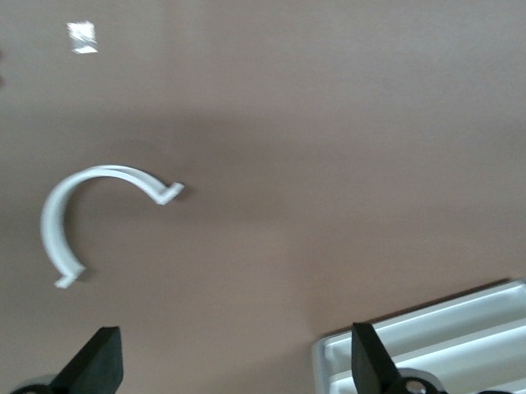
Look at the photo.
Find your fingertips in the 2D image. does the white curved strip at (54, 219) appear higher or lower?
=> Higher.
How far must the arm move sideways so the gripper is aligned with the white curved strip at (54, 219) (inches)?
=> Left: 9.4 inches.
